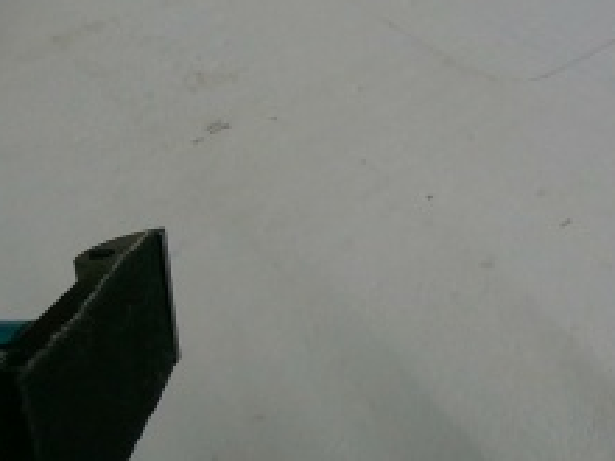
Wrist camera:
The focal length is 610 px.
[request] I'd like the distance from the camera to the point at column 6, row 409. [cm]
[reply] Approximately 6.4cm.
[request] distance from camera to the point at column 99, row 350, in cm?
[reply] 7.8cm or so.
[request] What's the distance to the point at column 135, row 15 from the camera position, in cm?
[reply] Its depth is about 28.6cm.
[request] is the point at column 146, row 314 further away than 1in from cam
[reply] yes
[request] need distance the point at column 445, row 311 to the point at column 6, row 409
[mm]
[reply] The distance is about 125mm.
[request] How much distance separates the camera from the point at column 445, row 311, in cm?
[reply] Maybe 16.8cm.
